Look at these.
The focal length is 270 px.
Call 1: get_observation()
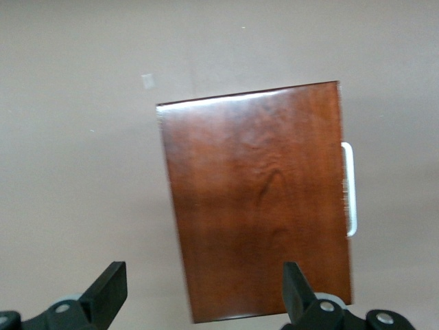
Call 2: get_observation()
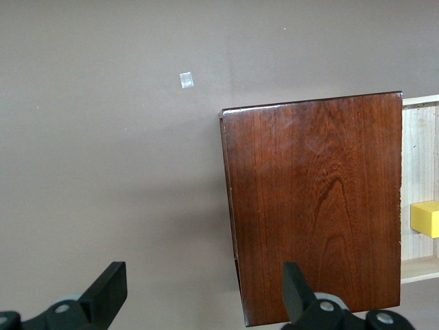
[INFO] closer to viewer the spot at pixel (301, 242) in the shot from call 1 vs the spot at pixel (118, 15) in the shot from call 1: The spot at pixel (301, 242) in the shot from call 1.
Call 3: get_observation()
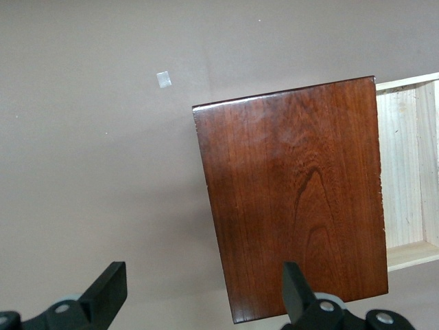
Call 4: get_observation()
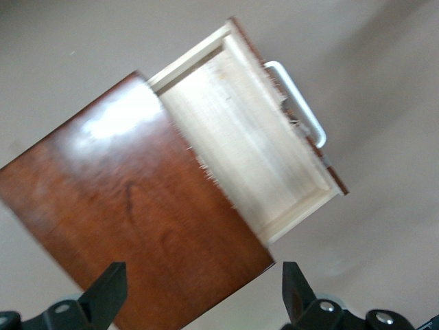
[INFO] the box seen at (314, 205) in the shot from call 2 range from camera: 392 mm.
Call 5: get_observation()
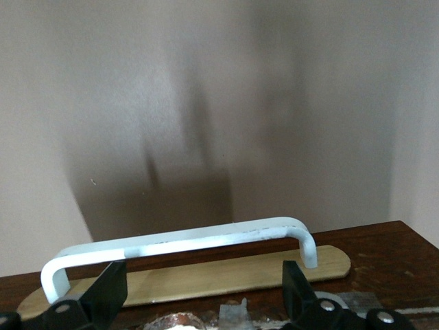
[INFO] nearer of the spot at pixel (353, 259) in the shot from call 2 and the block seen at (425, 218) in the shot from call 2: The spot at pixel (353, 259) in the shot from call 2.
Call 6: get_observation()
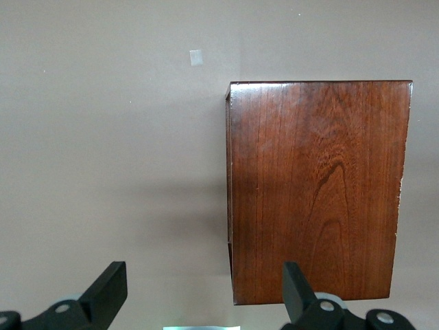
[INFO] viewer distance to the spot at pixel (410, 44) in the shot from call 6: 558 mm.
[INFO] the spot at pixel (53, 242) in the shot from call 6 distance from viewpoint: 605 mm.
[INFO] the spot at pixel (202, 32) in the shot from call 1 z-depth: 552 mm.
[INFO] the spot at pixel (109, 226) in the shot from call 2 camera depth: 594 mm.
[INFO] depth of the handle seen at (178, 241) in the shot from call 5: 159 mm.
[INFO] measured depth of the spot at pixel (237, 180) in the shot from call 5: 295 mm.
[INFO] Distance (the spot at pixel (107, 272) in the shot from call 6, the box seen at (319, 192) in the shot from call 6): 325 mm.
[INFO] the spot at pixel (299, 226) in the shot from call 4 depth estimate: 620 mm.
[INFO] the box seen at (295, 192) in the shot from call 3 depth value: 385 mm.
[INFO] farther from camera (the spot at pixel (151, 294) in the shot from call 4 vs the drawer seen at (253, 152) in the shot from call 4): The drawer seen at (253, 152) in the shot from call 4.
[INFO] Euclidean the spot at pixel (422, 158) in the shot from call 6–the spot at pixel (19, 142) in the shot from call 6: 895 mm.
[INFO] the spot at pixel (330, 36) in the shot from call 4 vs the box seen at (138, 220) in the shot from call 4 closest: The box seen at (138, 220) in the shot from call 4.
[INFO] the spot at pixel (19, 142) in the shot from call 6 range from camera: 564 mm.
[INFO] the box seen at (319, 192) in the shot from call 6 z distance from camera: 391 mm.
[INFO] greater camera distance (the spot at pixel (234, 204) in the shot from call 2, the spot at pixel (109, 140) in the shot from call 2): The spot at pixel (109, 140) in the shot from call 2.
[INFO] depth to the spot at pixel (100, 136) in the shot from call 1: 583 mm.
